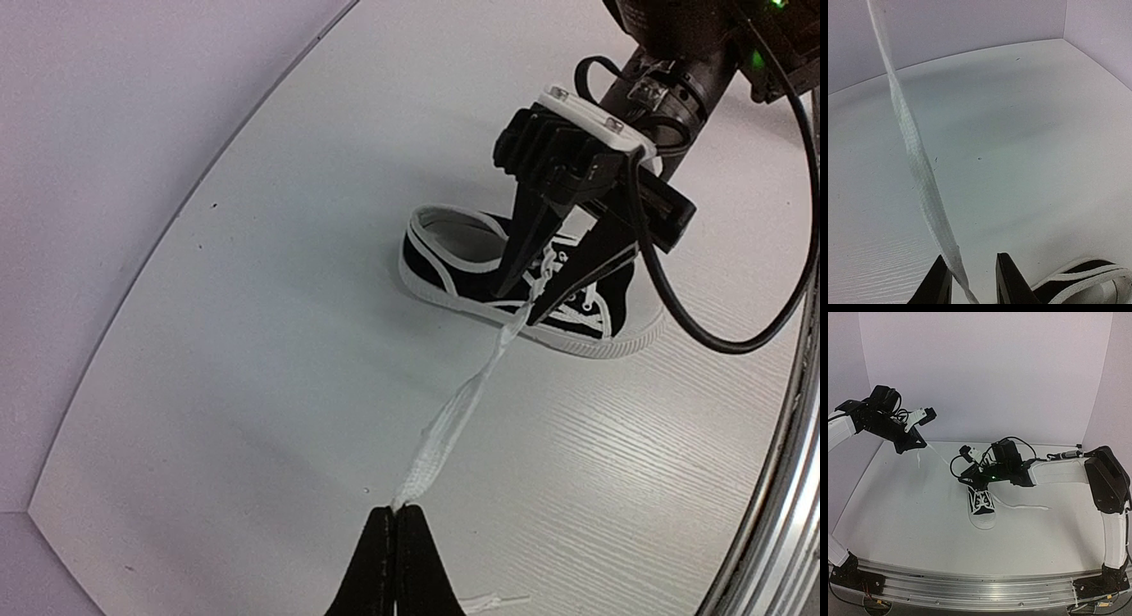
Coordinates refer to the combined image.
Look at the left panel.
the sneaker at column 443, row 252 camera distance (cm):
33
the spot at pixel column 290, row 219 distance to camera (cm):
46
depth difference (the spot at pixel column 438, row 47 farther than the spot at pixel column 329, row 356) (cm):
11
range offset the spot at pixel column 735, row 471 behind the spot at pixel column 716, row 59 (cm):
13
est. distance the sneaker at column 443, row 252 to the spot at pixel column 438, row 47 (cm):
34
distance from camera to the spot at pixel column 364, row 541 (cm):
8
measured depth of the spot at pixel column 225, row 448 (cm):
39
